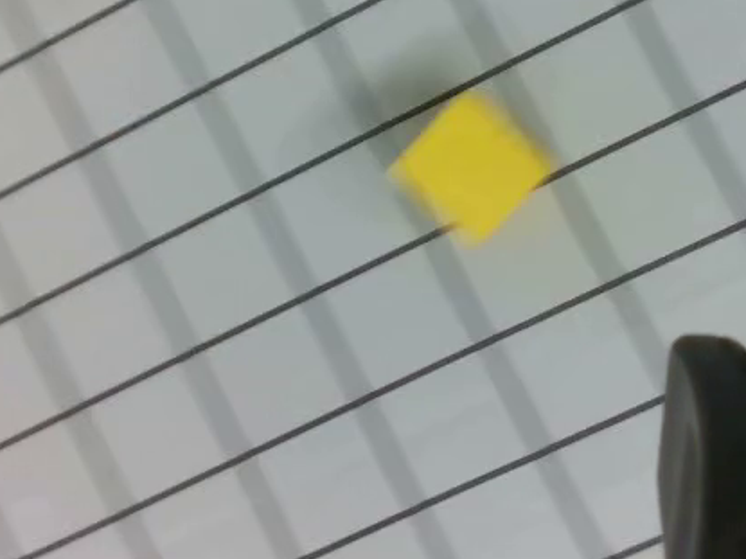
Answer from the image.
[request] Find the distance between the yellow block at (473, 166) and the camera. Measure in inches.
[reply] Roughly 12.9 in.
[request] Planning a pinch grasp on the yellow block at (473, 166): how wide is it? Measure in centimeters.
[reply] I'd put it at 3.6 cm.
